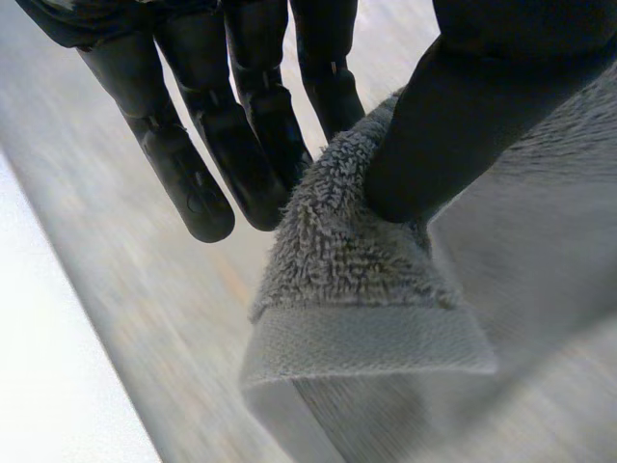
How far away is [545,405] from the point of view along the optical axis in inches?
20.28

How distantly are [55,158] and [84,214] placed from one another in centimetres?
14.0

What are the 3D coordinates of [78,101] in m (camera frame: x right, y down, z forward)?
(-0.458, -0.264, 0.745)

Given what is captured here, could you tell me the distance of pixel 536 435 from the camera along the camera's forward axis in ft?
1.657

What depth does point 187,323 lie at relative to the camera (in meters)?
0.593

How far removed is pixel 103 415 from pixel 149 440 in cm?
7.6

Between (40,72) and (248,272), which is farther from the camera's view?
(40,72)

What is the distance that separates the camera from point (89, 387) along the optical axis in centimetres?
55.6

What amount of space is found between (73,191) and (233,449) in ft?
1.717

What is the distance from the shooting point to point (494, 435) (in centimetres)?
50.9

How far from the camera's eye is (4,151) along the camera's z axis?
721mm

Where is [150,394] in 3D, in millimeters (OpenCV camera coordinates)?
(-238, 241, 565)

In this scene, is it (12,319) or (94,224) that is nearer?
(12,319)

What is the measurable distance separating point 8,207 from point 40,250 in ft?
0.334

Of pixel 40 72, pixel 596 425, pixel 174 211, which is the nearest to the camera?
pixel 596 425

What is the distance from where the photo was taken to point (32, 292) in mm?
596

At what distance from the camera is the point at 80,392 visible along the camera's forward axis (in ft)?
1.804

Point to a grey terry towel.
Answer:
(357, 280)
